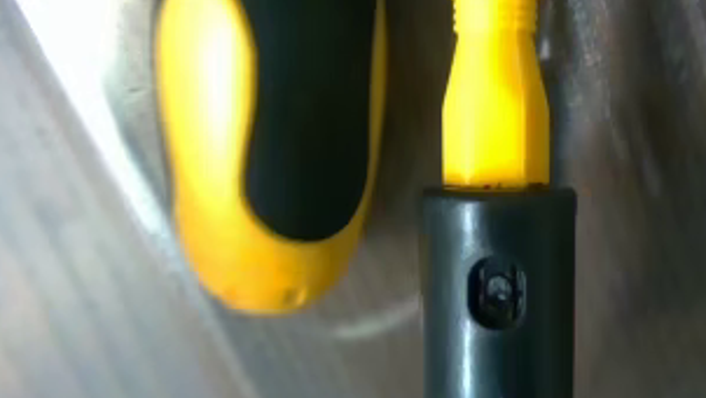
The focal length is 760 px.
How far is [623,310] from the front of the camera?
123 mm

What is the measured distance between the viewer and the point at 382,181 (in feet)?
0.423

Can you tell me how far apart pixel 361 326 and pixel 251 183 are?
0.047 meters

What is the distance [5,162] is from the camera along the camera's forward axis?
15.0cm

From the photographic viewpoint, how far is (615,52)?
112 mm

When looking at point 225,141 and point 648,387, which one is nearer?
point 225,141

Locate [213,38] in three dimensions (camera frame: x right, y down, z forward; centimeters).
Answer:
(-1.6, -1.9, 9.9)

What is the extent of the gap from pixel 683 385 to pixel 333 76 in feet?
0.263

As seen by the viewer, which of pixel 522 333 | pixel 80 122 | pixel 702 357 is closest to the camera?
pixel 522 333

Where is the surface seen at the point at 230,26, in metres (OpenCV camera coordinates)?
(-0.014, -0.020, 0.098)

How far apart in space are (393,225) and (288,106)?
0.038m

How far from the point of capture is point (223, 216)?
0.105m

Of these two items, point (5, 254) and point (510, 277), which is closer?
point (510, 277)

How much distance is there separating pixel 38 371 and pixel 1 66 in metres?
0.060

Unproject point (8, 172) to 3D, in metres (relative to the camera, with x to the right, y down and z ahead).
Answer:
(-0.061, -0.004, 0.150)

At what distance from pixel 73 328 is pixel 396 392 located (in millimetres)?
64

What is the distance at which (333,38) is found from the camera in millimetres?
100

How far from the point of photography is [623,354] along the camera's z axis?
0.125 meters

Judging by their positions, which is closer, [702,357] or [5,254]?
[702,357]

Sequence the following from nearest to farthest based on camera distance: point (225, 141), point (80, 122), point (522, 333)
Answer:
1. point (522, 333)
2. point (225, 141)
3. point (80, 122)

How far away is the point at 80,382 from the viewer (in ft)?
0.528

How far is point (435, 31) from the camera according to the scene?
0.391ft

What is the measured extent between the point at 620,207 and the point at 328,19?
54 millimetres
